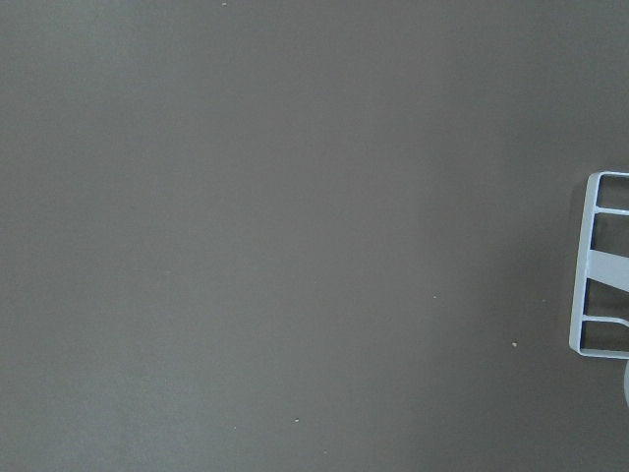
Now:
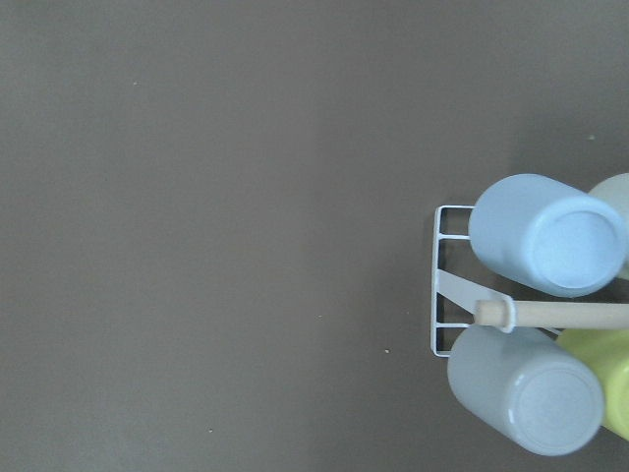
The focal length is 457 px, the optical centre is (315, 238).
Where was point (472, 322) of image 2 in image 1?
[626, 317]
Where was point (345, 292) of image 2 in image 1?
[468, 272]
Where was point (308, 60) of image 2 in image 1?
out of view
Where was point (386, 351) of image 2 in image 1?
[514, 344]
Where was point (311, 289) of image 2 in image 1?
[425, 266]
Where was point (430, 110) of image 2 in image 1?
[592, 50]
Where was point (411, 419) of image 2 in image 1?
[537, 425]
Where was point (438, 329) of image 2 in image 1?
[583, 323]
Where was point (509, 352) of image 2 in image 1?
out of view
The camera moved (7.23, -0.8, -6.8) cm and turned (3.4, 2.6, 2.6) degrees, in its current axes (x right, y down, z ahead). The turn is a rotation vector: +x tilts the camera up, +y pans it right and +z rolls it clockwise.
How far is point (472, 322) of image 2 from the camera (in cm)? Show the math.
In image 1: (626, 317)
Lens distortion: small
Without the rotation = (626, 317) rotated by (-3.4, -2.6, -2.6) degrees = (603, 329)
Disparity in x = 603 - 472 = 131 px
Pixels from centre = 603 - 315 = 288 px
Depth = (focal length * move right - pixels from centre * move ahead) / disparity = (457 * 7.23 - 288 * (-6.8)) / 131 = (3304.11 - (-1958.4)) / 131 = 5262.51 / 131 = 40.2 cm
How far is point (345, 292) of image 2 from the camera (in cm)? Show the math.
In image 1: (468, 272)
Lens distortion: small
Without the rotation = (468, 272) rotated by (-3.4, -2.6, -2.6) degrees = (448, 292)
Disparity in x = 448 - 345 = 103 px
Pixels from centre = 448 - 315 = 133 px
Depth = (focal length * move right - pixels from centre * move ahead) / disparity = (457 * 7.23 - 133 * (-6.8)) / 103 = (3304.11 - (-904.4)) / 103 = 4208.51 / 103 = 40.9 cm
